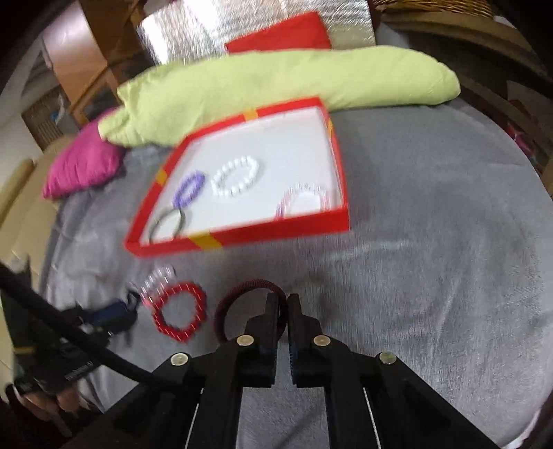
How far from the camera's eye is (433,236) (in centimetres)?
14.6

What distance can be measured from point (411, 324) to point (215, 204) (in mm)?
226

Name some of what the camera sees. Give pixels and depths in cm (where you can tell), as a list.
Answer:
- dark red ring bracelet [238,300]
- red bead bracelet [179,312]
- red box [262,233]: 17.7 cm

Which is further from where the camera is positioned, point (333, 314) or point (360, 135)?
point (360, 135)

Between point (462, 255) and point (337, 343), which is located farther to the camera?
point (462, 255)

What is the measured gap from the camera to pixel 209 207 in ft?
0.777

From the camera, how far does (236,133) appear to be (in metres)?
0.332

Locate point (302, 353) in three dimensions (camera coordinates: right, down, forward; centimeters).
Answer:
(0.9, 4.4, 7.6)

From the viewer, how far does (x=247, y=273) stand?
0.581 feet

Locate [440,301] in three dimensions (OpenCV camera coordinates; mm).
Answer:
(116, 42, 118)

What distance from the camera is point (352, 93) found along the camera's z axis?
274 millimetres

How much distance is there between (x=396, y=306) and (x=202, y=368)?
0.126 m

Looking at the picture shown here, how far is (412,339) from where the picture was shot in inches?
4.42

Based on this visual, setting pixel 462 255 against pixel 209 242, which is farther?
pixel 209 242

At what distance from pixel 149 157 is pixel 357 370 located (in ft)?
2.042

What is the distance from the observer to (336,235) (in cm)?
17.2

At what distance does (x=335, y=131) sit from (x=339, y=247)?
0.645 feet

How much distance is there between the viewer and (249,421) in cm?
11.2
